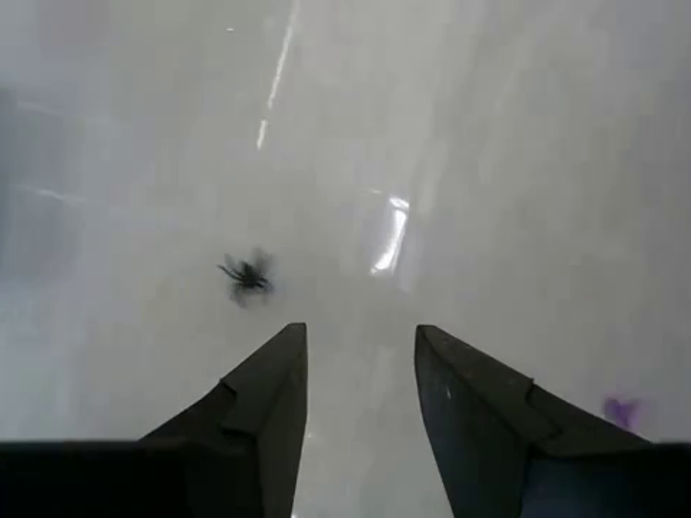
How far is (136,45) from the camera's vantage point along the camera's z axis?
0.27 metres

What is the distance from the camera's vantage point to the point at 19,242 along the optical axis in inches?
10.33

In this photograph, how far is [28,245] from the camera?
10.35 inches

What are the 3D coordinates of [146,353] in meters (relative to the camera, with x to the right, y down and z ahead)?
(-0.117, 0.055, 0.266)

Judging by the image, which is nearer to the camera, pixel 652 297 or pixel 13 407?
pixel 13 407

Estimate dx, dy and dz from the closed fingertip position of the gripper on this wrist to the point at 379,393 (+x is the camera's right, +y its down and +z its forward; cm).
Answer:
(1.5, 5.9, 16.4)

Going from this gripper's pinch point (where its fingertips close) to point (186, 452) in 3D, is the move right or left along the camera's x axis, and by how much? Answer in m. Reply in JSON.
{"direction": "left", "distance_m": 0.016}

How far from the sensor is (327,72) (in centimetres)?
27.8

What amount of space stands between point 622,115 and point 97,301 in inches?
13.10

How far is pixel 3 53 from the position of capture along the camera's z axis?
0.27m

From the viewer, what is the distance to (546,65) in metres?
0.29

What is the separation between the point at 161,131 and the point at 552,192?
23.5 cm

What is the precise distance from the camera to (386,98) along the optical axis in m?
0.28

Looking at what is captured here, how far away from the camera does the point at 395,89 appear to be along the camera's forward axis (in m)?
0.28

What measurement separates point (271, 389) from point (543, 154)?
10.35 inches

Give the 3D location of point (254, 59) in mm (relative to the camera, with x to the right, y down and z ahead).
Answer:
(-55, -119, 275)

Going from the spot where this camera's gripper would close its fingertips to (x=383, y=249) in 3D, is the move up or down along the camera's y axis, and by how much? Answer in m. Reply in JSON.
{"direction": "up", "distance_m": 0.026}

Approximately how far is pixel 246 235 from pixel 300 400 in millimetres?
195

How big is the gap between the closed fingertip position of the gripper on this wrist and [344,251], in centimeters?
16.8

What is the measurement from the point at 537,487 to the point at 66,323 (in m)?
0.28

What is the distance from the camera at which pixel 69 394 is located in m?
0.26

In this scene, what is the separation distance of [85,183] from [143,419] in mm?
143

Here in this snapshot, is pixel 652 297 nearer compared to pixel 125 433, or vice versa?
pixel 125 433

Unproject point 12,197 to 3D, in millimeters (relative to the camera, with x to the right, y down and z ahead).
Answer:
(-197, -36, 263)
